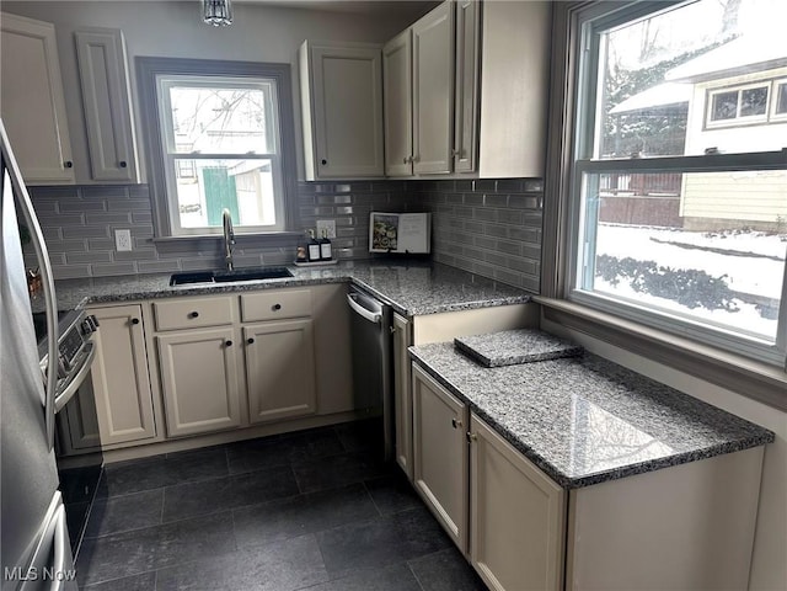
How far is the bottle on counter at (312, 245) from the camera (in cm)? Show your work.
Endpoints: (311, 229), (314, 261)
Real span ≈ 21.1 cm
Apparent span = √((314 - 311)² + (261 - 229)²) = 32 px
Focal length ≈ 530 px
Depth = focal length × real span / apparent span = 530 × 21.1 / 32 = 349.5 cm
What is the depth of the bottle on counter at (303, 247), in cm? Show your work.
Endpoints: (303, 232), (300, 262)
Real span ≈ 19.5 cm
Apparent span = √((303 - 300)² + (262 - 232)²) = 30 px
Depth = focal length × real span / apparent span = 530 × 19.5 / 30 = 344.5 cm
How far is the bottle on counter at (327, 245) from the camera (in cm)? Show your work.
Endpoints: (325, 227), (327, 260)
Real span ≈ 21.8 cm
Apparent span = √((327 - 325)² + (260 - 227)²) = 33 px
Depth = focal length × real span / apparent span = 530 × 21.8 / 33 = 350.1 cm
